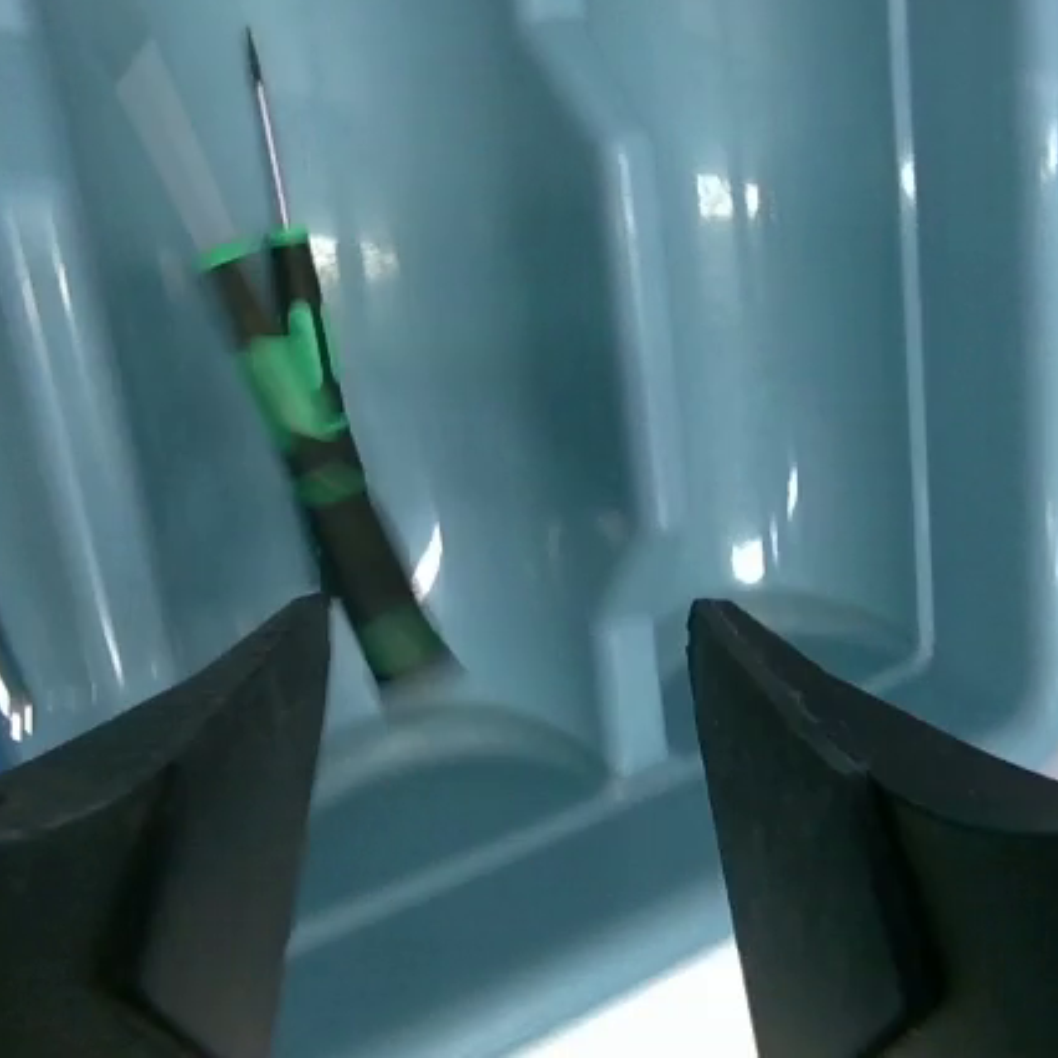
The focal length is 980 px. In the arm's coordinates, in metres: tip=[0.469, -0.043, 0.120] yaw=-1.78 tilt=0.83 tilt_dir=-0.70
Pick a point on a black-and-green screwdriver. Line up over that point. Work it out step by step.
Black-and-green screwdriver: at (311, 438)
Spot straight below the gripper: (320, 519)
Gap right in the image ≈ -0.001 m
Gap up in the image ≈ 0.019 m
Image right, in the arm's axes = (cos(yaw), sin(yaw)) = (cos(-1.78), sin(-1.78)) = (-0.208, -0.978)
Image up, in the arm's axes = (-sin(yaw), cos(yaw)) = (0.978, -0.208)
Move = gap right × image right + gap up × image up = -0.001 × (-0.208, -0.978) + 0.019 × (0.978, -0.208) = (0.019, -0.003) m
Goal = tip + move = (0.469, -0.043) + (0.019, -0.003) = (0.488, -0.046) m
Length of the move = √(0.019² + (-0.003)²) = 0.019 m
Lined up before moving (within 0.02 m)? 0.019 < 0.02, so yes
